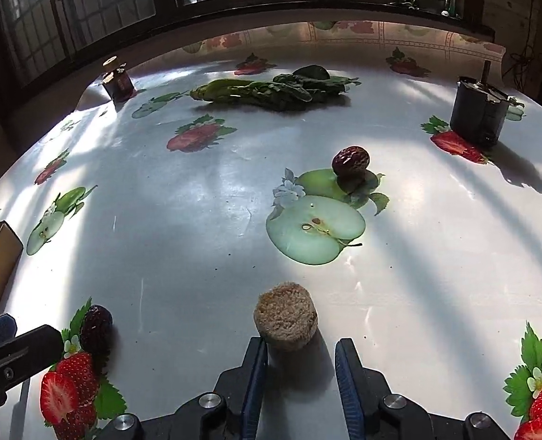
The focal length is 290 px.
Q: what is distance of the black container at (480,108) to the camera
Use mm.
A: ~211 mm
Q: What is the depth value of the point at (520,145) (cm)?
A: ~23.4 cm
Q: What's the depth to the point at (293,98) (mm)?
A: ~299 mm
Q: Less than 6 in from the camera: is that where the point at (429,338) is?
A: yes
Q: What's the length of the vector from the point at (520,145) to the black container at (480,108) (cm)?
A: ~9.0 cm
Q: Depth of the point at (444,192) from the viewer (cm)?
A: ~18.5 cm
